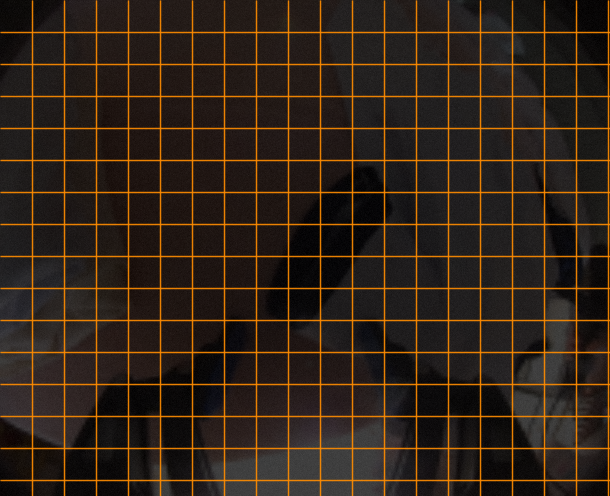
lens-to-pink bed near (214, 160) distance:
12 cm
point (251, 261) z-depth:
12 cm
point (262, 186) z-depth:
13 cm
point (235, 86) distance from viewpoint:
13 cm
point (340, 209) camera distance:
13 cm
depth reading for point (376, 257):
12 cm
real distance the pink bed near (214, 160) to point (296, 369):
13 cm
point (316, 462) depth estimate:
12 cm
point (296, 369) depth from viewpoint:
12 cm
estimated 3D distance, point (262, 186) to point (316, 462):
19 cm
